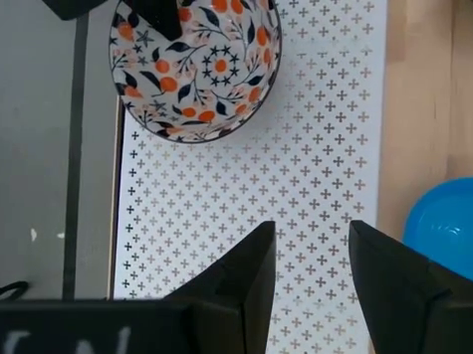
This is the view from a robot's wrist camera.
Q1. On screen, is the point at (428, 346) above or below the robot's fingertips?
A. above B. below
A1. B.

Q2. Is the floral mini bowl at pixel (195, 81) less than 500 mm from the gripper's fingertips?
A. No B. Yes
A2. B.

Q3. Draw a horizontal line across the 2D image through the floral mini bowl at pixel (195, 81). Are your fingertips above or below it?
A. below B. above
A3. A.

